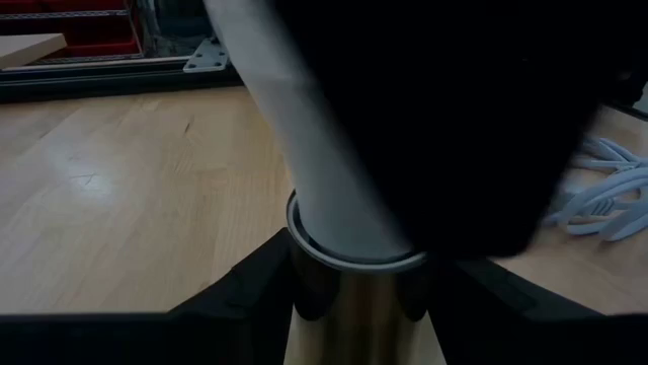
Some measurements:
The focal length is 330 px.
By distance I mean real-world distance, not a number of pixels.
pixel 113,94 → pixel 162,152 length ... 18 centimeters
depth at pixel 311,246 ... 7 centimeters
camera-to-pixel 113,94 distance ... 37 centimeters
